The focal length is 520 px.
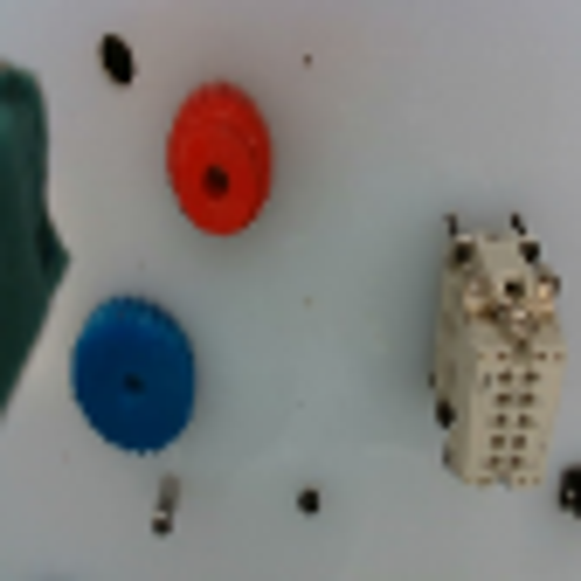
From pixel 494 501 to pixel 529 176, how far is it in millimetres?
206

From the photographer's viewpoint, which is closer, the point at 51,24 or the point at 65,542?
the point at 51,24

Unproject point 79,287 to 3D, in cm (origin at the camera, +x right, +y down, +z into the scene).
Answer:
(-13.2, -0.2, 30.9)

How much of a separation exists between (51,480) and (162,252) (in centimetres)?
19.7

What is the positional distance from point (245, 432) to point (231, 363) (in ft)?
0.16

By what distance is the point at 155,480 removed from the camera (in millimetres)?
340

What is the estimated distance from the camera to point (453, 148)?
0.903 feet

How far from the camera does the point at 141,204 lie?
293mm

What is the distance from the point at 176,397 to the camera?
31.4cm

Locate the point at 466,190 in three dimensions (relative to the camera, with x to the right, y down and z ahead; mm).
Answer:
(97, -56, 282)

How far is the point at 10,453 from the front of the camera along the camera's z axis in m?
0.35

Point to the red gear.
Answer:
(217, 148)

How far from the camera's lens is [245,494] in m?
0.33

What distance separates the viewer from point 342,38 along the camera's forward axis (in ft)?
0.84

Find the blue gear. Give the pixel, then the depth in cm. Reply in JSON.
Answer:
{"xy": [134, 370], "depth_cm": 30.8}

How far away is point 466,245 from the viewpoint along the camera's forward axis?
25.7cm

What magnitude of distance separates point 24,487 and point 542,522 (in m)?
0.38
